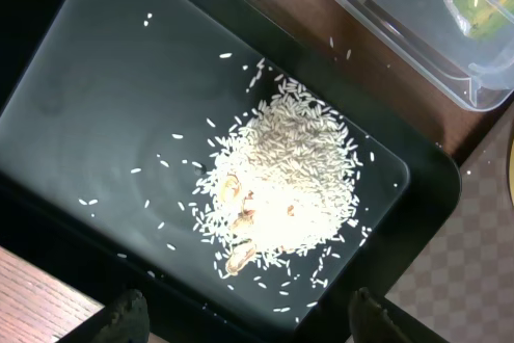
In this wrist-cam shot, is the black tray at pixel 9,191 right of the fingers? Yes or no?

No

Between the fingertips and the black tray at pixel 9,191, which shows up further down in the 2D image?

The fingertips are further down in the 2D image.

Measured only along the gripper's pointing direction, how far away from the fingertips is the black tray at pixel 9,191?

Roughly 12.7 centimetres ahead of the tips.

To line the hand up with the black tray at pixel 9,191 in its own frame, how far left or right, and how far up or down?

You'd move 15.7 centimetres to the left and 2.8 centimetres down.

